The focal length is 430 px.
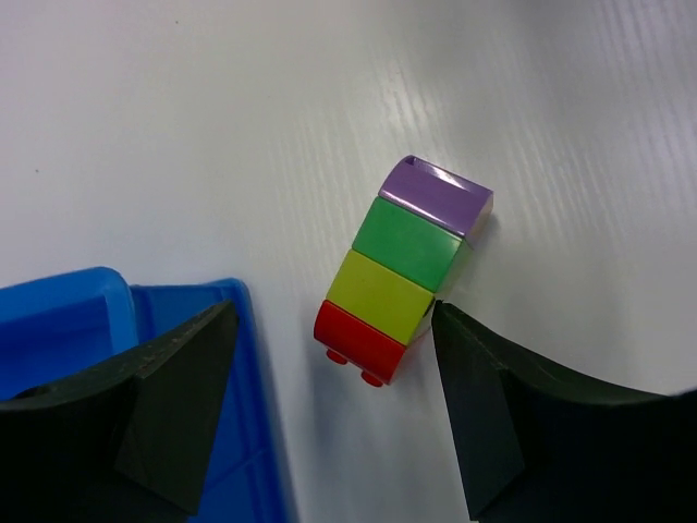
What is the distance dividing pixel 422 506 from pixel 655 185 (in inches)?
6.64

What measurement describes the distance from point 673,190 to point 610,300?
0.049 m

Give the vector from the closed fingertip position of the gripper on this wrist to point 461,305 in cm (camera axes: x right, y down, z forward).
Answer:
(5.5, 0.1, 4.0)

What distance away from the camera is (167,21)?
24.1cm

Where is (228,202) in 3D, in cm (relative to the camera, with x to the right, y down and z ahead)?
(-6.6, -3.2, 22.6)

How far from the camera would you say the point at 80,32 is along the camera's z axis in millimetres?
260

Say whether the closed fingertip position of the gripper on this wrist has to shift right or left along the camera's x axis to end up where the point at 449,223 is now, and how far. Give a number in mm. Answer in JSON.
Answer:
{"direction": "right", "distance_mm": 37}

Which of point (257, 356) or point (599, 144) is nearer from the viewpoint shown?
point (599, 144)

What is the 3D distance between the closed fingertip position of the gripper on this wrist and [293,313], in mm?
68

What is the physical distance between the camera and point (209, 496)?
16.3 centimetres

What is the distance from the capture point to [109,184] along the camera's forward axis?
0.819ft

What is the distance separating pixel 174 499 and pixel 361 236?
0.088 m

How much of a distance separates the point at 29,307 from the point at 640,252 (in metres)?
0.236

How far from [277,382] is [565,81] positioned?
191mm

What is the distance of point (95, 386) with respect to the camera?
79mm

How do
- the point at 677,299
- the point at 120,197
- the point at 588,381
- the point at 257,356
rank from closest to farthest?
1. the point at 588,381
2. the point at 677,299
3. the point at 257,356
4. the point at 120,197

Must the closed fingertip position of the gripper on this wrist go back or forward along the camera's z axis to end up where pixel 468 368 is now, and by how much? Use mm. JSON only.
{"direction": "back", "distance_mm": 41}

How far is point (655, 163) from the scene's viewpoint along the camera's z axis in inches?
6.63

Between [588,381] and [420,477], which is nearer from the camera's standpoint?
[588,381]

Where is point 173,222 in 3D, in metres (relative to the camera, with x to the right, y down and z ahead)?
(-0.099, -0.022, 0.235)

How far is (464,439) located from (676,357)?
0.361 feet

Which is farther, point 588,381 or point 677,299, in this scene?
point 677,299

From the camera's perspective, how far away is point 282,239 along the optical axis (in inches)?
8.48

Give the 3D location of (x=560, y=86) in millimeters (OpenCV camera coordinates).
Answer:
(88, -74, 179)

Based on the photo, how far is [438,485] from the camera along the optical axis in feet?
0.625

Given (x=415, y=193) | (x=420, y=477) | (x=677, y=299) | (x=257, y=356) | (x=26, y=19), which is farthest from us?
(x=26, y=19)

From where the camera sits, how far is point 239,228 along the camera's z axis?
0.732ft
